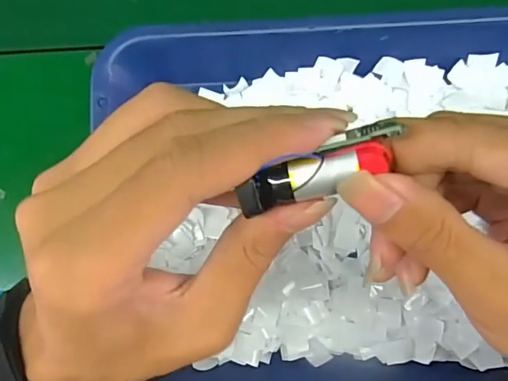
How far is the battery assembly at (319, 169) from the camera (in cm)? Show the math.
Opposite edges: (236, 197), (402, 129)
True size ≈ 5.3 cm
Size in the image = √((402 - 236)² + (197 - 129)²) = 179 px
Focal length ≈ 480 px
Distance = focal length · true size / size in the image = 480 · 5.3 / 179 = 14.2 cm
